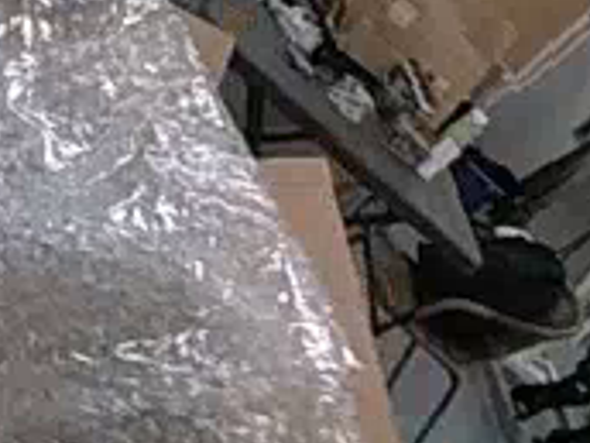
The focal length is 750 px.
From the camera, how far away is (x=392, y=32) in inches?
72.81

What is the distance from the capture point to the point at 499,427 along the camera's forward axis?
10.191 ft

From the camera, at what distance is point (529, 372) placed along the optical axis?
354.4 cm

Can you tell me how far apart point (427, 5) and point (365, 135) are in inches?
19.86

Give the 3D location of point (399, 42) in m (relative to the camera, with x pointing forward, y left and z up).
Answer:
(1.861, -0.268, 0.451)

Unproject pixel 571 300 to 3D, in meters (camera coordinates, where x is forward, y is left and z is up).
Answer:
(2.059, -0.798, -0.229)

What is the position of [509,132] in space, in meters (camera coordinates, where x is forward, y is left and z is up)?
(5.311, -1.581, 0.658)

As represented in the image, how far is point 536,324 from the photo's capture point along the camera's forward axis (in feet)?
6.38

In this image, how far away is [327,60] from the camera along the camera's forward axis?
1556mm

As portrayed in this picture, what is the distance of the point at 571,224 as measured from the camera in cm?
461.3

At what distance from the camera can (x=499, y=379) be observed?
10.711 ft

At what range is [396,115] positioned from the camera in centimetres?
164.1

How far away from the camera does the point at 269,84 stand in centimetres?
131.7
